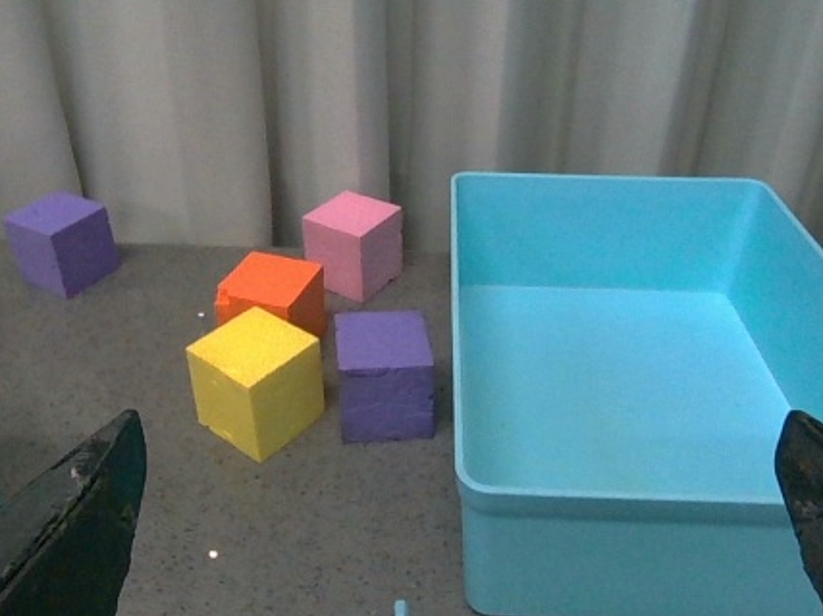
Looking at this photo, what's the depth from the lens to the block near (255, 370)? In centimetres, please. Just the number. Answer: 45.5
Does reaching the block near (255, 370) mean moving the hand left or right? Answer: left
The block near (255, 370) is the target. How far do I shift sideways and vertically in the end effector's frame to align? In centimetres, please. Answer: 8.4 left, 21.5 down
